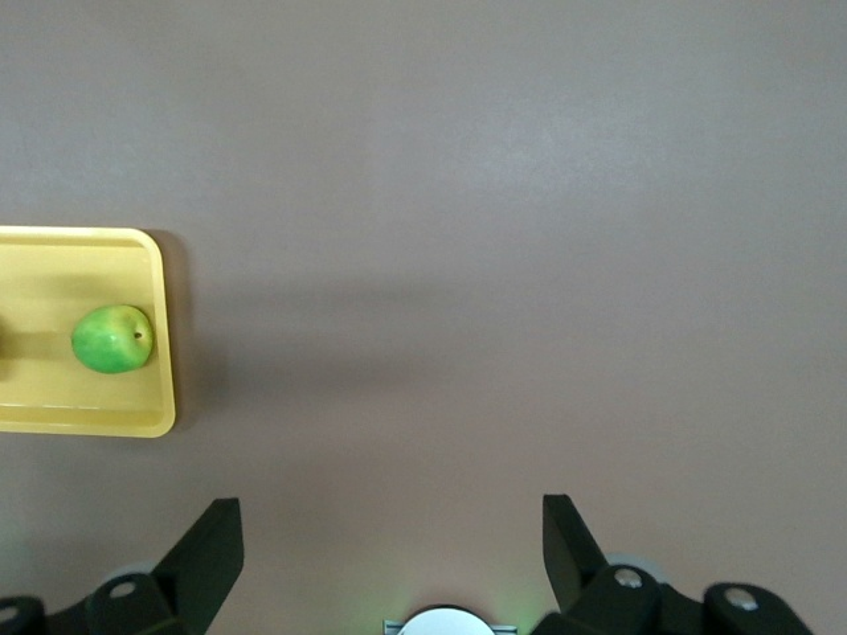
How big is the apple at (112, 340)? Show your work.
Actual size ≈ 7.9 cm
Edges: (112, 306), (112, 373)
Size in the image = 373 - 306 = 67 px
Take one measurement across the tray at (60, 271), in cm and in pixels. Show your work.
Actual size ≈ 26.7 cm
Edges: (87, 228), (87, 434)
Size in the image = 434 - 228 = 206 px
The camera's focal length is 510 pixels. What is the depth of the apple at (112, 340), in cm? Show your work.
Distance from the camera = focal length × actual size / size in the image = 510 × 7.9 / 67 = 60.1 cm
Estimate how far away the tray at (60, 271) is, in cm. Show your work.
Distance from the camera = focal length × actual size / size in the image = 510 × 26.7 / 206 = 66.1 cm
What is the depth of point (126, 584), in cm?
10.7
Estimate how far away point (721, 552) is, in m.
0.665
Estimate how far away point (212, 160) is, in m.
0.602
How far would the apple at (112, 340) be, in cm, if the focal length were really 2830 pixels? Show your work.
Distance from the camera = focal length × actual size / size in the image = 2830 × 7.9 / 67 = 333.7 cm
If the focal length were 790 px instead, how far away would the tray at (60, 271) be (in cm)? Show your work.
Distance from the camera = focal length × actual size / size in the image = 790 × 26.7 / 206 = 102.4 cm
